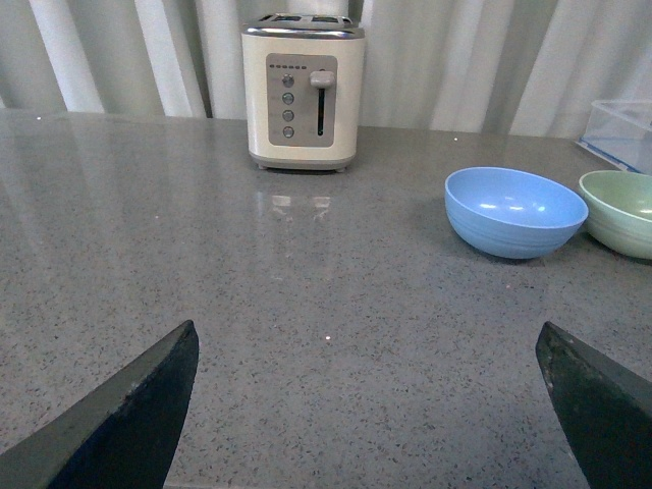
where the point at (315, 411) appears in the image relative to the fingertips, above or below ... Below.
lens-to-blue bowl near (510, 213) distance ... 46.6 cm.
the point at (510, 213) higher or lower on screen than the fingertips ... Higher.
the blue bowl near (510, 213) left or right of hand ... Right.
